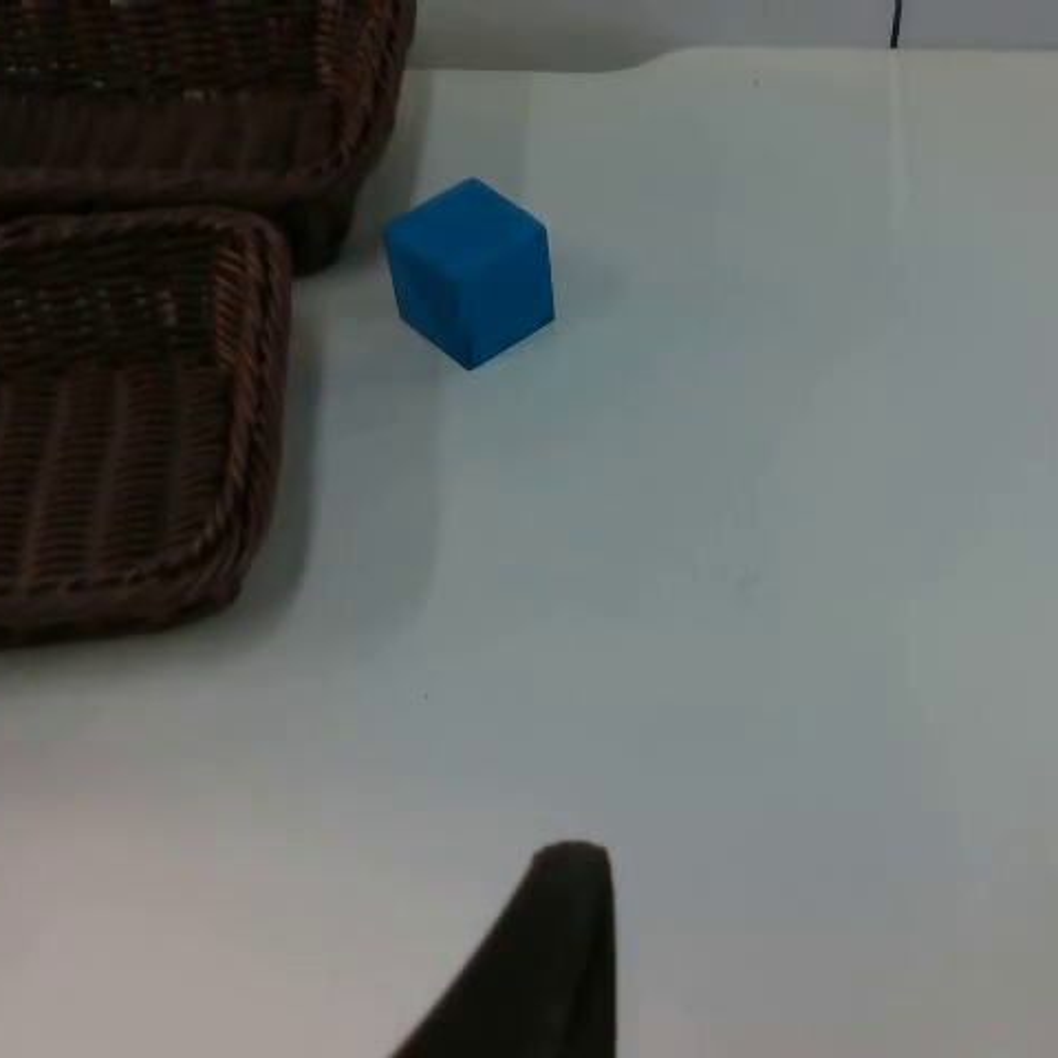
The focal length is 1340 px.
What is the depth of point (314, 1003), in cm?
39.5
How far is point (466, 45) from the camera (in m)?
0.736
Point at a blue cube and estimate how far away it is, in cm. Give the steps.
Location: (472, 272)
Endpoints: (431, 197), (515, 344)
Apparent size = sqrt((515 - 431)^2 + (344 - 197)^2) = 169 px
True size: about 6.9 cm
Distance = focal length * true size / apparent size = 1340 * 6.9 / 169 = 54.7 cm
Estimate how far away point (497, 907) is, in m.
0.413
